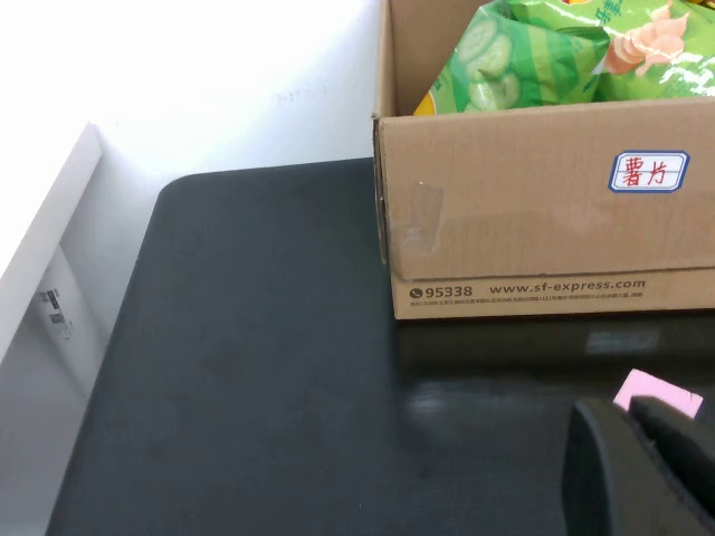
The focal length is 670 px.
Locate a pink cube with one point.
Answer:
(659, 393)

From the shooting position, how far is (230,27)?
567 mm

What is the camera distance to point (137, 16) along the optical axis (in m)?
0.559

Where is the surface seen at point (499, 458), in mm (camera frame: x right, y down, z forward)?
(76, 94, 349)

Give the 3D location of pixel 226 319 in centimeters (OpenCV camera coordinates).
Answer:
(-8.6, 2.9, 45.6)

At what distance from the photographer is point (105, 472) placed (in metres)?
0.367

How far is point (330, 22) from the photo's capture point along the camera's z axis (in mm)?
566

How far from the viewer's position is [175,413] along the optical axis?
395 millimetres

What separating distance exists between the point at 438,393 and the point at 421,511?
75 mm

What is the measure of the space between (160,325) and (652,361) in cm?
31.0

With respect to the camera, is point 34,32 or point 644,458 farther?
point 34,32

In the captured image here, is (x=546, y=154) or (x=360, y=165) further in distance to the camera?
(x=360, y=165)

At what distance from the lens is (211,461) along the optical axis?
0.366m

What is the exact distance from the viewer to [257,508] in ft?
1.118

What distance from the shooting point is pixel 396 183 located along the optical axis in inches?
13.67

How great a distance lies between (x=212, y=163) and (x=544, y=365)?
0.390m

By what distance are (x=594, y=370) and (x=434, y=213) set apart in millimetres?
132

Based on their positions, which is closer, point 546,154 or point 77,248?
point 546,154
